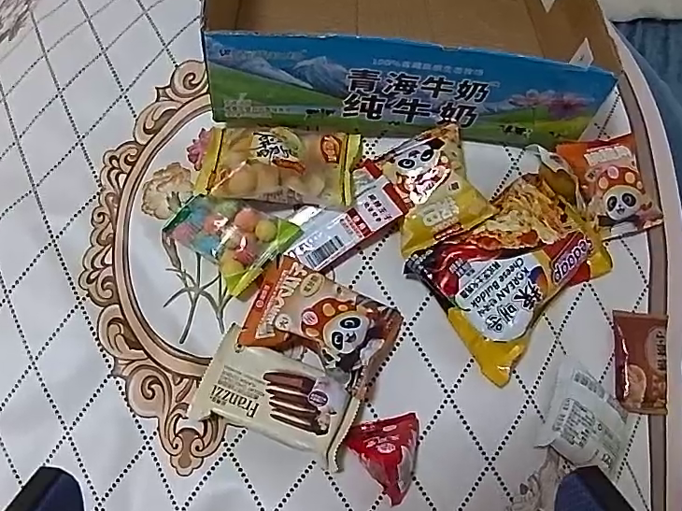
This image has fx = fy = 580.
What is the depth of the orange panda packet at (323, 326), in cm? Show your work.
True size ≈ 11.1 cm
Edge pixels: (256, 297), (386, 353)
Size in pixels = √((386 - 256)² + (353 - 297)²) = 142 px
Depth = focal length · true size / size in pixels = 580 · 11.1 / 142 = 45.3 cm
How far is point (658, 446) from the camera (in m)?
0.456
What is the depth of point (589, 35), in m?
0.446
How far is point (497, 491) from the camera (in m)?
0.424
